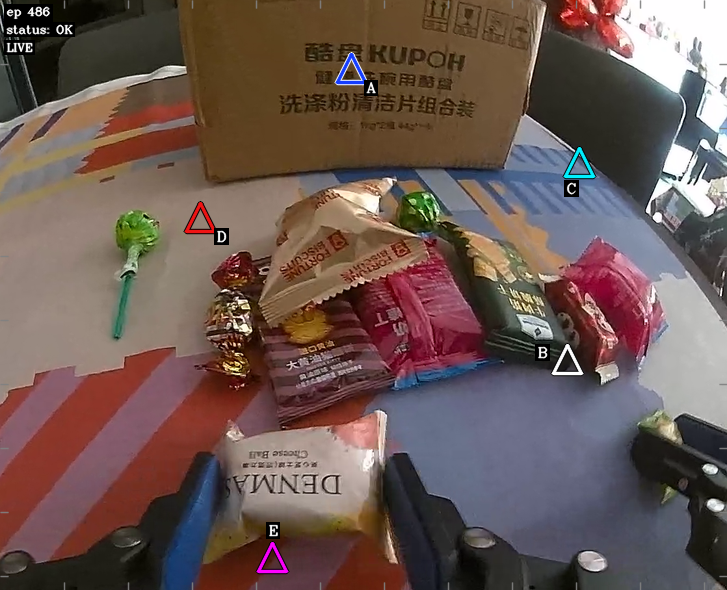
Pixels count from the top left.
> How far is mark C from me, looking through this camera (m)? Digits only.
0.373
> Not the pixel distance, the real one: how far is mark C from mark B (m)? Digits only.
0.301
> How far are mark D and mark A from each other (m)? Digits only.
0.132
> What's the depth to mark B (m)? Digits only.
0.172
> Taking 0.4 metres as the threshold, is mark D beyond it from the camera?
no
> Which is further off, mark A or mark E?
mark A
